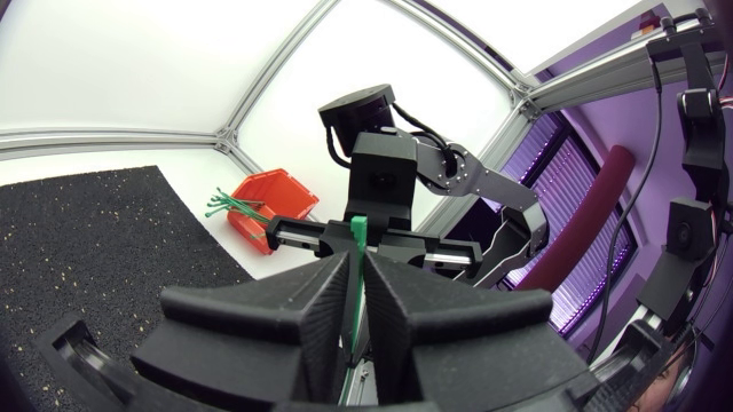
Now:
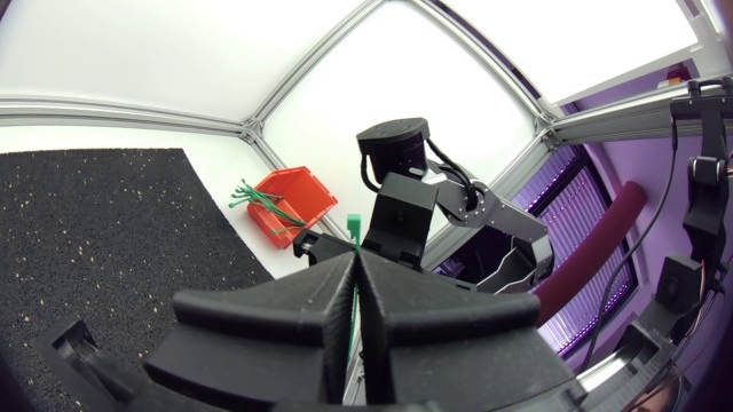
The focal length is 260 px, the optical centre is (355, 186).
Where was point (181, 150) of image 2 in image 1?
[155, 167]
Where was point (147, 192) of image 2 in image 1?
[124, 212]
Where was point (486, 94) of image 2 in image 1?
[457, 73]
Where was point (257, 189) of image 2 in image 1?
[234, 196]
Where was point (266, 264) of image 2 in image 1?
[252, 272]
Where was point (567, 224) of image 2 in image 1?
[558, 196]
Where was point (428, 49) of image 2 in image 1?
[393, 36]
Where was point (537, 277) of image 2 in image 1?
[534, 248]
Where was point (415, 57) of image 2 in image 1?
[380, 45]
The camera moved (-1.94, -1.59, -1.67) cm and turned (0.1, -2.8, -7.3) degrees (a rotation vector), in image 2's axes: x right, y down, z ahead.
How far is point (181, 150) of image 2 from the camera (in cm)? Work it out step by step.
In image 1: (155, 167)
Lens distortion: too large to triangulate
Depth by eye ≈ 50.0 cm
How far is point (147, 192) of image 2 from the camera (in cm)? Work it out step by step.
In image 1: (124, 212)
Lens distortion: too large to triangulate
Depth by eye ≈ 34.6 cm
